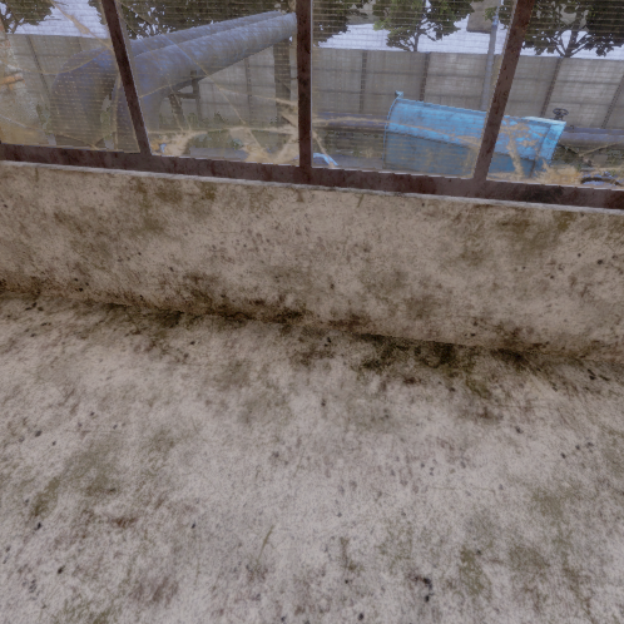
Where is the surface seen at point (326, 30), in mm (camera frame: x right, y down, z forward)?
(774, -14726, 19868)

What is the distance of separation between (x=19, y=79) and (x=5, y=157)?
17.4ft

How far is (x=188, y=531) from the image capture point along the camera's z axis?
1452 millimetres

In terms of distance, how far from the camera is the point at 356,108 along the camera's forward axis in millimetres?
19532

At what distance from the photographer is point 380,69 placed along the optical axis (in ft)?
59.5

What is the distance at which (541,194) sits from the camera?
155 centimetres

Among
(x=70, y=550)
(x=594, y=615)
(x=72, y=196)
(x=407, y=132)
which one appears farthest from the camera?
(x=407, y=132)

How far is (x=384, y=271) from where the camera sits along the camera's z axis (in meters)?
1.90

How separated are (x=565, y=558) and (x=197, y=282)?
1.92m

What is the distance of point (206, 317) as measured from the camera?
2277 millimetres

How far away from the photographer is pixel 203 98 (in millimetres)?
20626

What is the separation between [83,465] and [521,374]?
196 cm

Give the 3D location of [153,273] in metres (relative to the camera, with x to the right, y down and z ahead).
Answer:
(-0.84, -0.21, 2.17)

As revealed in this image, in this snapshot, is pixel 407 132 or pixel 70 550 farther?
pixel 407 132

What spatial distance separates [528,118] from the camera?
12210 millimetres

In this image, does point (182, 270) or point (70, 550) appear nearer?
point (70, 550)

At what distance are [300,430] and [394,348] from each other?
667 mm

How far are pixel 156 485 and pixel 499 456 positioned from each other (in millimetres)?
1341

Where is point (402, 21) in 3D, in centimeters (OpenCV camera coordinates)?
(544, -1735, 2251)

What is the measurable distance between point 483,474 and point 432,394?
39cm

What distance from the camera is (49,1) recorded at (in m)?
22.5

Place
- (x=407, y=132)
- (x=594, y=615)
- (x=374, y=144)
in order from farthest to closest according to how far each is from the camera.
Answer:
(x=374, y=144)
(x=407, y=132)
(x=594, y=615)

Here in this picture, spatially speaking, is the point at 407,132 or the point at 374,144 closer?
the point at 407,132
